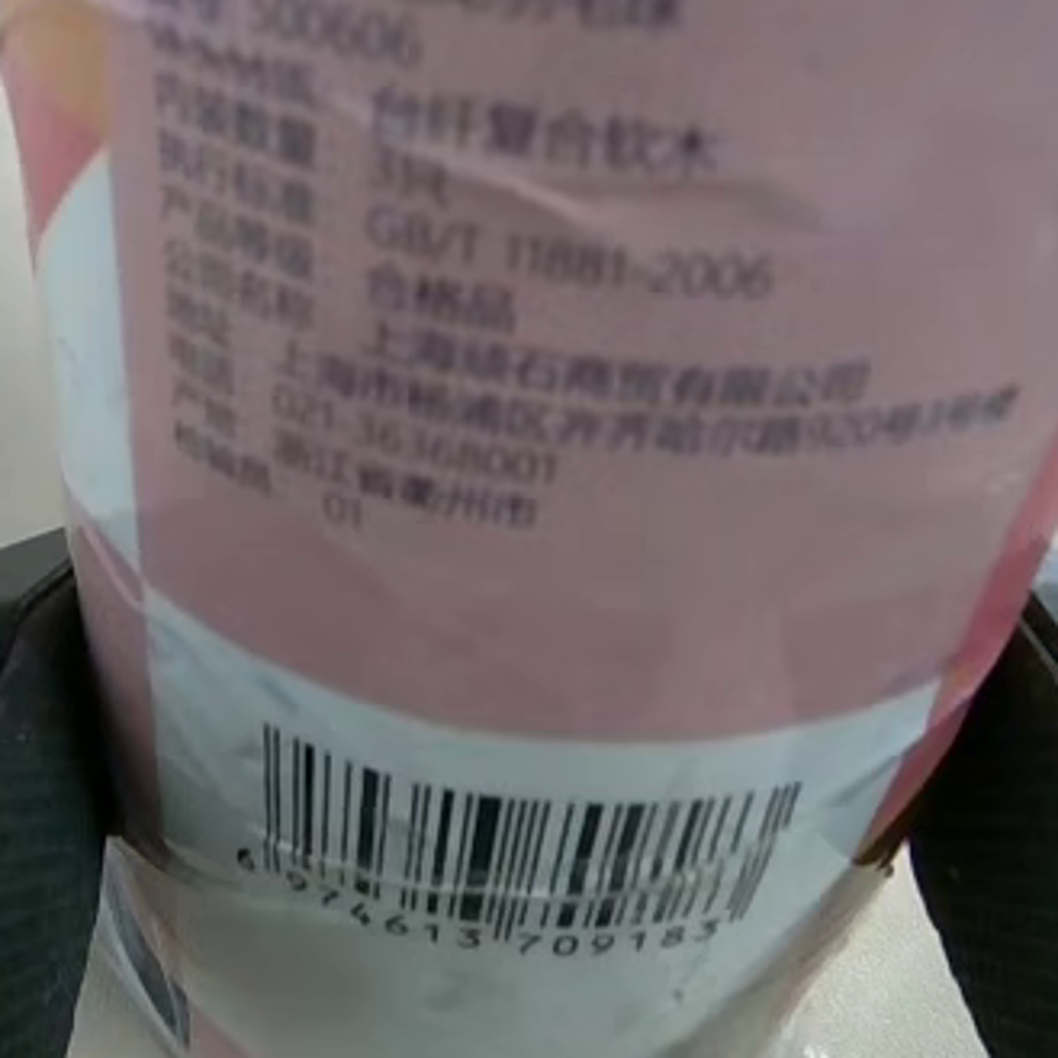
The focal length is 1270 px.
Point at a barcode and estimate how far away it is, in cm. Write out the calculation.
Position in the image: (506, 863)
Edge pixels: (265, 816), (764, 871)
Apparent span = sqrt((764 - 265)**2 + (871 - 816)**2) = 502 px
True span ~ 2.6 cm
Depth = focal length * true span / apparent span = 1270 * 2.6 / 502 = 6.6 cm
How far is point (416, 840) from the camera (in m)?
0.06
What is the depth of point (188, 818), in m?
0.07
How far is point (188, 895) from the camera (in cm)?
7.8
